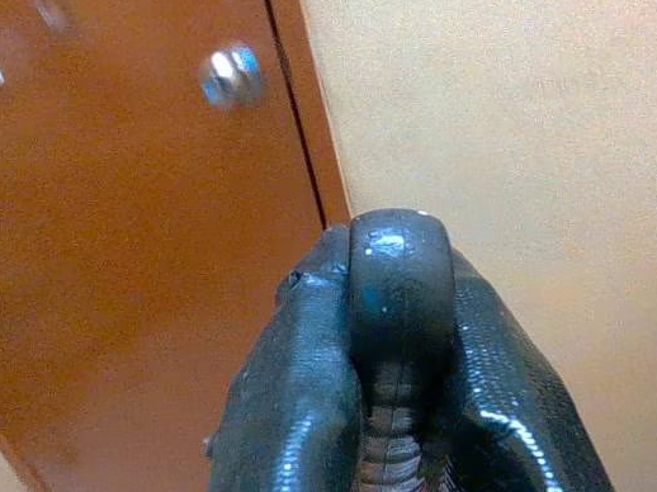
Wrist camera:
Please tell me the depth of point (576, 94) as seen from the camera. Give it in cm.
48.1 centimetres
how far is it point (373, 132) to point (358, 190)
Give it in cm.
7.4 centimetres
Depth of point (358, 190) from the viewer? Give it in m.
0.603 metres
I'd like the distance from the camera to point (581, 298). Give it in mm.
573 millimetres
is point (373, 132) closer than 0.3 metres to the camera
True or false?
false
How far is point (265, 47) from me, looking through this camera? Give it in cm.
53.3 centimetres
